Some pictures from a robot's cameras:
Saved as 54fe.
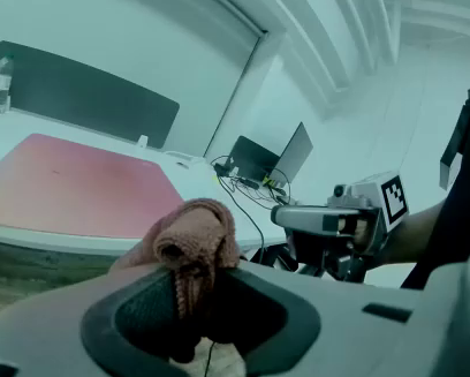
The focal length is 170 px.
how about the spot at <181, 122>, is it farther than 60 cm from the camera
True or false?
true
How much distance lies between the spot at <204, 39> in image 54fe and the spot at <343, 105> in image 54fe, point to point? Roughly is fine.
152 cm
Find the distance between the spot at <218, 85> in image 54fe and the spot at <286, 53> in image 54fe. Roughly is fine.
54 cm
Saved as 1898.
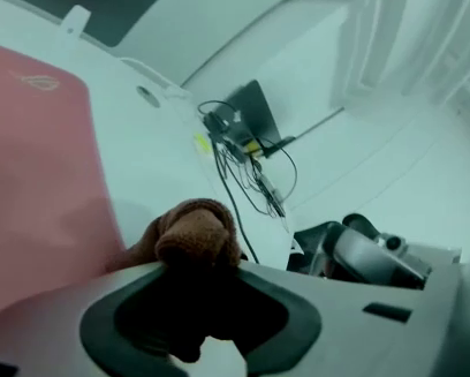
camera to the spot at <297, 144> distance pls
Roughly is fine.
155 cm
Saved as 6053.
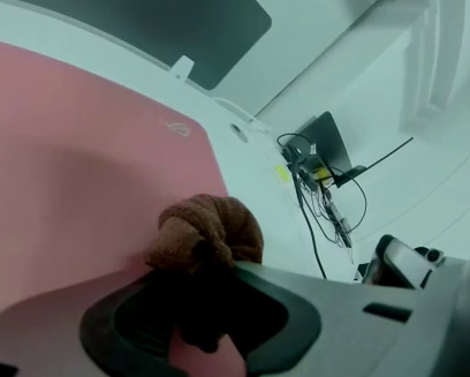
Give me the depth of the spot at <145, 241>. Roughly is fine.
12 cm
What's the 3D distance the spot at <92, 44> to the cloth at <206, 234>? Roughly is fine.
37 cm
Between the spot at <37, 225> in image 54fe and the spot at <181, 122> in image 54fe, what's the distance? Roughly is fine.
102 cm
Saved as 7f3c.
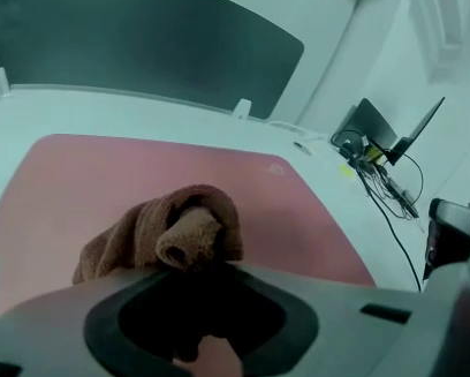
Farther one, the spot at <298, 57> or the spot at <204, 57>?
the spot at <298, 57>
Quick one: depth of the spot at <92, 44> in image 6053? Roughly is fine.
18 cm
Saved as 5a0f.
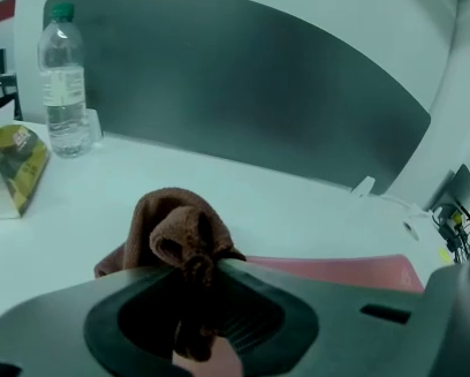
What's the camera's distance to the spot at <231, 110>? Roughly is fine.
25 cm
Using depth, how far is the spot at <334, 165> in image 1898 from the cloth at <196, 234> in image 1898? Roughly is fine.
166 cm
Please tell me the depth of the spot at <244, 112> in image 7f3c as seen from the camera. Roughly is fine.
45 cm
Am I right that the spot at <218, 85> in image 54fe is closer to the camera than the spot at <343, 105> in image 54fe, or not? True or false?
true
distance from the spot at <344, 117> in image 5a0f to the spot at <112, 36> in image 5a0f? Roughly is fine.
39 cm
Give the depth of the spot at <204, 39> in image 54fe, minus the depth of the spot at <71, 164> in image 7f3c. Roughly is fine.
72 cm
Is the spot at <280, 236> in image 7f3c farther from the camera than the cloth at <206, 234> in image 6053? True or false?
true
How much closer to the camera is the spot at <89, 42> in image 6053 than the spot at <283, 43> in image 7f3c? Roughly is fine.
17 cm
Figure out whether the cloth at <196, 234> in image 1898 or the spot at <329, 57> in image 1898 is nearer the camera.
the cloth at <196, 234> in image 1898
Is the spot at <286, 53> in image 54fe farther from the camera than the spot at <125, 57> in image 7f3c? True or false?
true
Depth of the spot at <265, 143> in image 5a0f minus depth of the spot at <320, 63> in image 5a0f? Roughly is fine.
8 cm
